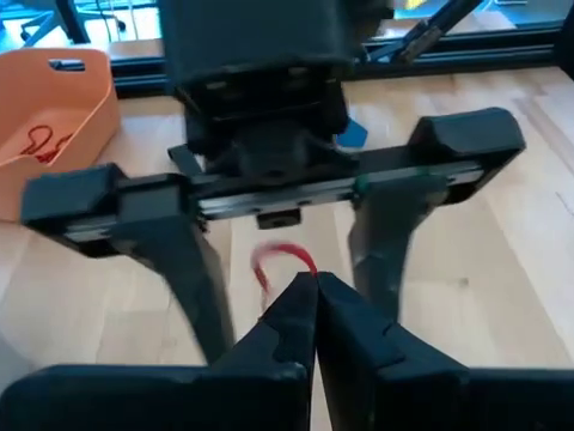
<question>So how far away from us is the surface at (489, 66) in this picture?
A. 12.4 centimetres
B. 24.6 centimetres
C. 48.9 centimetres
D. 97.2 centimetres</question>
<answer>C</answer>
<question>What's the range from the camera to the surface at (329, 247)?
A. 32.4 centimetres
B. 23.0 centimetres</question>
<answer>A</answer>
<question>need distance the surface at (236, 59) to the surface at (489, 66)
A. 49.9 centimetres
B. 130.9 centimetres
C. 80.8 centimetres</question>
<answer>A</answer>
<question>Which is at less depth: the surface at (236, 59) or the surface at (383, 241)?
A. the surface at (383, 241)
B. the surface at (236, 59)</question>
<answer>B</answer>
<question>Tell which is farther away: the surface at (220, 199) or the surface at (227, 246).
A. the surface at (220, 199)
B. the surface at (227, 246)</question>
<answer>B</answer>
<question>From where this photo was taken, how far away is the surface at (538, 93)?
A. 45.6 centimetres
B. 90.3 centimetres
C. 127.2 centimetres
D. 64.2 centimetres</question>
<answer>A</answer>
